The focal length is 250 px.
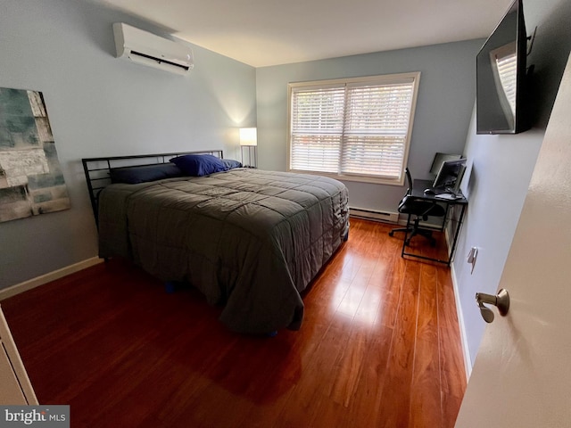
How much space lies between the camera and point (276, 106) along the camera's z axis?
14.4 feet

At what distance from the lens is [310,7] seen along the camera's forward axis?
90.3 inches

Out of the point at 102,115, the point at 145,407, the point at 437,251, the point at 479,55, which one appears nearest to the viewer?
the point at 145,407

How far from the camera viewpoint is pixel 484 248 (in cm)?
152

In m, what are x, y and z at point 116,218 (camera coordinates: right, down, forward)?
(-1.53, 0.04, 2.22)

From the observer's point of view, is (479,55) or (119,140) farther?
(119,140)

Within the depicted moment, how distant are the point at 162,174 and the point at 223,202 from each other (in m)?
1.27

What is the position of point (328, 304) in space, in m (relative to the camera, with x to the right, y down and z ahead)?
(0.35, 0.73, 1.98)

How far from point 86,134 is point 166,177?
780 millimetres

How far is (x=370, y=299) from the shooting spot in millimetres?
2059

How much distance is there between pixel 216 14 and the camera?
246cm

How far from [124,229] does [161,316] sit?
90 centimetres

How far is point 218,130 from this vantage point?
3.83 meters

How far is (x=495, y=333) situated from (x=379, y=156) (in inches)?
134

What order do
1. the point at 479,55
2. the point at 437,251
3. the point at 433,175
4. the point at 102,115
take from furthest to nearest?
the point at 433,175 > the point at 437,251 > the point at 102,115 > the point at 479,55

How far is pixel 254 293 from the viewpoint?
60.1 inches

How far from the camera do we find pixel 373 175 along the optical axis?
3.82 meters

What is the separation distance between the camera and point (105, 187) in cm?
240

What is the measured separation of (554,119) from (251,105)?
14.4 feet

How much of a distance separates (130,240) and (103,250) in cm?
49

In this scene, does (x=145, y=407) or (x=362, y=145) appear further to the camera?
(x=362, y=145)

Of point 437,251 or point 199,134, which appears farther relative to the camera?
point 199,134

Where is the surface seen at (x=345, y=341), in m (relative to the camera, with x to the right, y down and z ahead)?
(0.40, 0.85, 1.63)
